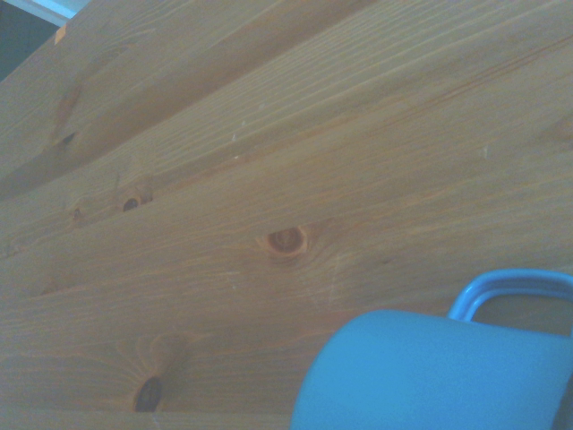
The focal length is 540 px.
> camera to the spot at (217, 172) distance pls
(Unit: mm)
323
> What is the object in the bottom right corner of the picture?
It is a blue object with a handle that looks like a mug.
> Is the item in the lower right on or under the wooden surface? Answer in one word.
On
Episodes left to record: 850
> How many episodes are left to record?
There are 850 episodes left to record.
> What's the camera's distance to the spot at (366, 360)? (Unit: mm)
159
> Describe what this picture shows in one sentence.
A blue mug-like object with a handle is on a brown wooden surface with visible grain and dark knots.
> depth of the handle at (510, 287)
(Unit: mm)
197
